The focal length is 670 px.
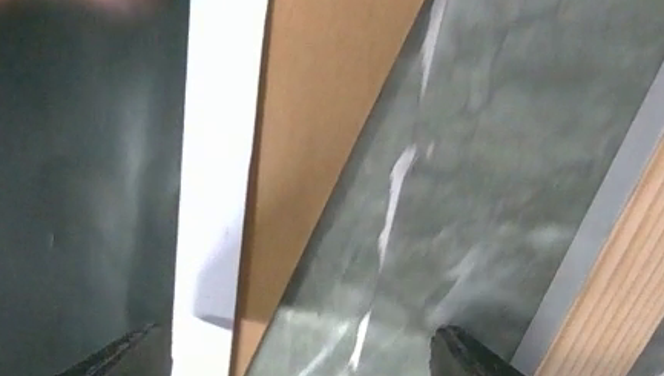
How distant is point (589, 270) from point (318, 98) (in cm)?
6.5

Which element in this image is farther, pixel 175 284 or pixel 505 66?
pixel 175 284

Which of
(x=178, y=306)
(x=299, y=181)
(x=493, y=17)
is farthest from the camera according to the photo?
(x=178, y=306)

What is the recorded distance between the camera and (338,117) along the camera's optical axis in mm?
136

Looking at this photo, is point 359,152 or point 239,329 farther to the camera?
point 239,329

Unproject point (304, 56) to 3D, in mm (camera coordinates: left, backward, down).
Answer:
(5, -133, -25)

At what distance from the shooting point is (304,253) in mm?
151

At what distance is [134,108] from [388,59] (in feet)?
0.187

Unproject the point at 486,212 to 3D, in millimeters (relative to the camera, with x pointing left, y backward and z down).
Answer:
(-31, -136, 5)

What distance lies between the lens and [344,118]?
0.135 meters

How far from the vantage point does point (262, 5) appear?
131mm

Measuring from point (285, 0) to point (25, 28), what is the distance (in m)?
0.060

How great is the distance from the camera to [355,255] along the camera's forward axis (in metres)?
0.148

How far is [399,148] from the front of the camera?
13.6cm

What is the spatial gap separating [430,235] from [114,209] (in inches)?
2.94

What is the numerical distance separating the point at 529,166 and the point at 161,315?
9.6 cm

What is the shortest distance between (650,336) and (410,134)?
0.066 m

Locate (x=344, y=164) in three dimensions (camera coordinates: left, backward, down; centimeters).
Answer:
(-0.2, -14.0, -0.5)

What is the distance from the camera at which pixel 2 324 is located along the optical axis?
0.182 m

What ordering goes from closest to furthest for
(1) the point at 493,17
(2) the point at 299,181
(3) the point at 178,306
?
1. (1) the point at 493,17
2. (2) the point at 299,181
3. (3) the point at 178,306

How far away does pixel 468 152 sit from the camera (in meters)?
0.133

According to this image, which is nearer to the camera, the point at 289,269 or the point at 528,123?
the point at 528,123

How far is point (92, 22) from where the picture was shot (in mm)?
142
